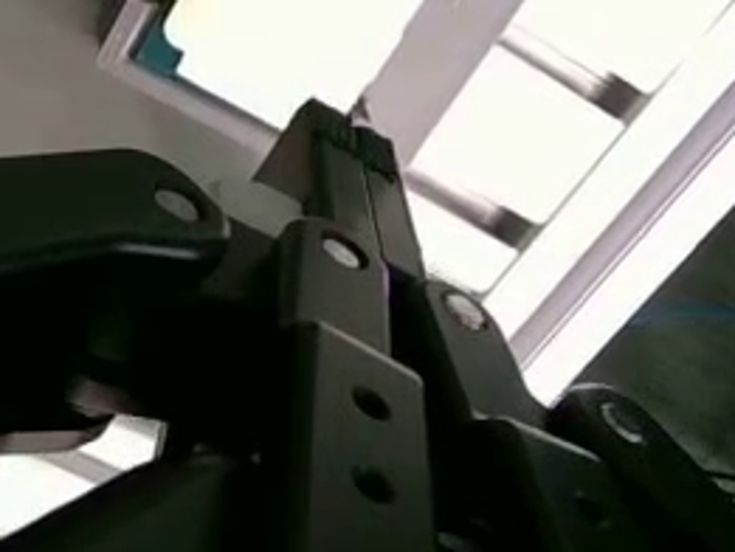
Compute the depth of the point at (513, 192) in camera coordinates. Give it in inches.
approx. 10.8 inches
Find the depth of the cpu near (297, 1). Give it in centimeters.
approx. 22.1 centimeters
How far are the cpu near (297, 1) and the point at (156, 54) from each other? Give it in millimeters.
approx. 31 millimeters
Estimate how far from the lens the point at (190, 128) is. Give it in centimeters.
approx. 24.8 centimeters
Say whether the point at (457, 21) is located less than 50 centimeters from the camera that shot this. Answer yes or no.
yes
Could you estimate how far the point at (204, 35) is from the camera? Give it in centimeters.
approx. 22.3 centimeters
